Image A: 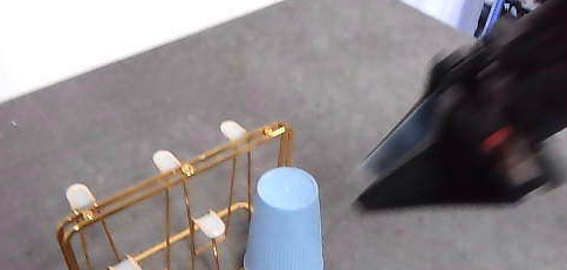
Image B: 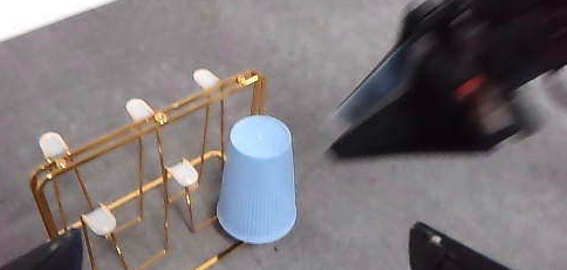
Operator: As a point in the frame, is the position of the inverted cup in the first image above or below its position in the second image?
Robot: below
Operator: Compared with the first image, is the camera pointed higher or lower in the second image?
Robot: lower
